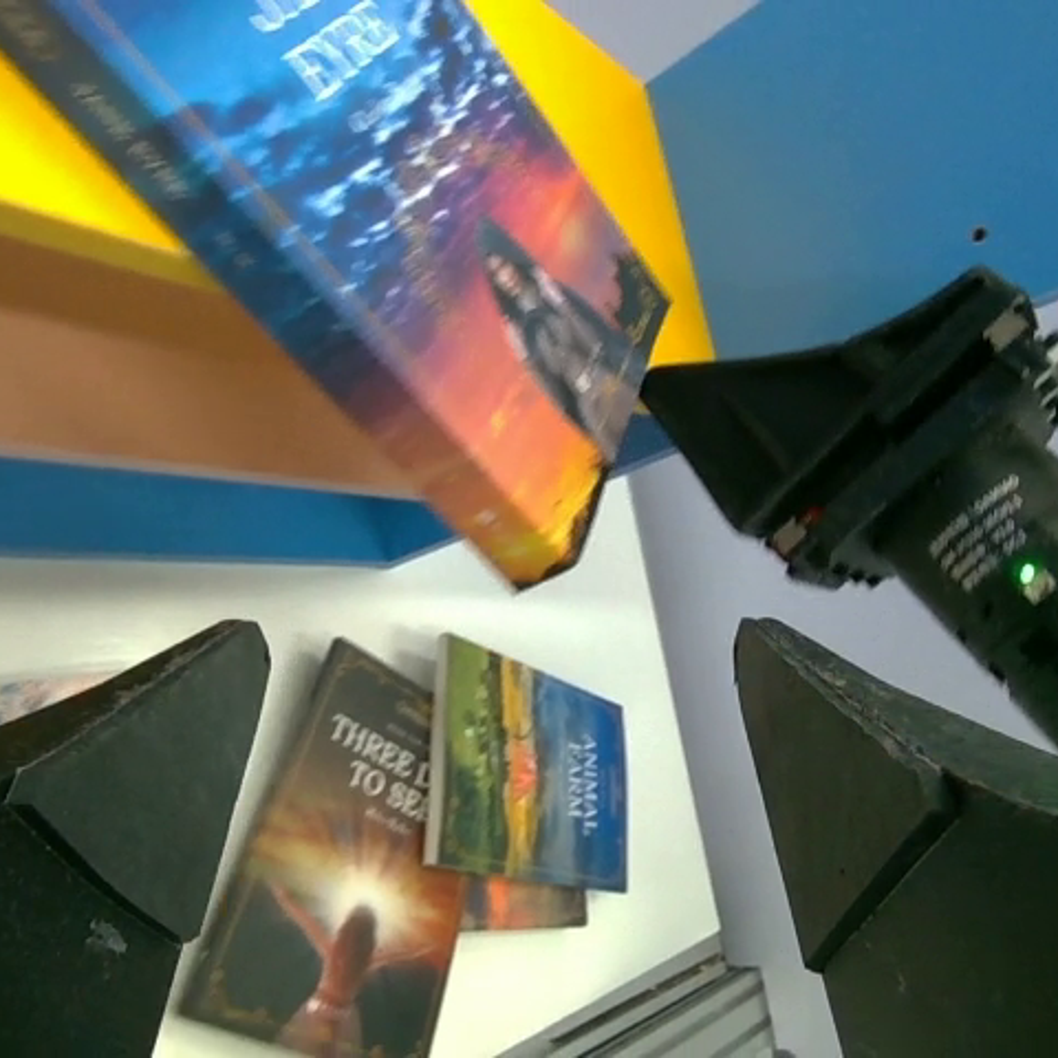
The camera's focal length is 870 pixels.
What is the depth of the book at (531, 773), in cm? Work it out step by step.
True size ≈ 14.4 cm
Opposite edges: (524, 880), (539, 671)
Size in pixels = sqrt((539 - 524)^2 + (880 - 671)^2) = 210 px
Distance = focal length * true size / size in pixels = 870 * 14.4 / 210 = 59.7 cm
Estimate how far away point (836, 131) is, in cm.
39.7
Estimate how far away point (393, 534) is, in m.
0.582
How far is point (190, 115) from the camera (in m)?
0.191
